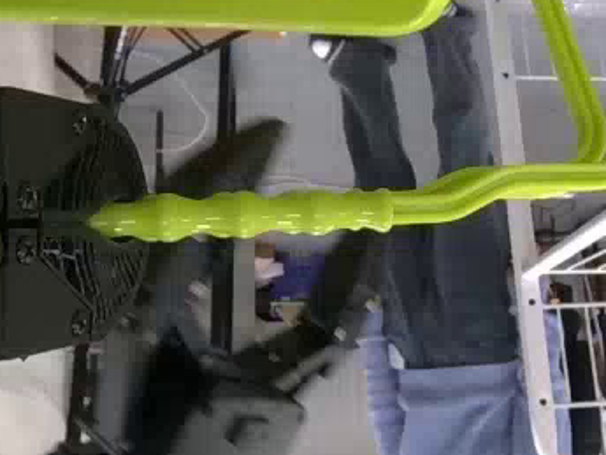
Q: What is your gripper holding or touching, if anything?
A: A ridged lime-green handle
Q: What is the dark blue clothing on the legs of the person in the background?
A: Jeans or trousers
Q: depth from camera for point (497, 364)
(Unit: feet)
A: 3.9 ft
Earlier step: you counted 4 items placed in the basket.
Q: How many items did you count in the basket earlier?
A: I counted 4 items in the basket.
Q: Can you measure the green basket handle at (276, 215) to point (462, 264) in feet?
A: 3.7 ft
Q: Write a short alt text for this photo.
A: A black gripper at a lime-green handle, with a person in dark trousers and a white wire rack in the background.
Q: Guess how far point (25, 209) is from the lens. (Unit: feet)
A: 0.5 ft
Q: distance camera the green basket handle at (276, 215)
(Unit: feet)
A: 0.5 ft
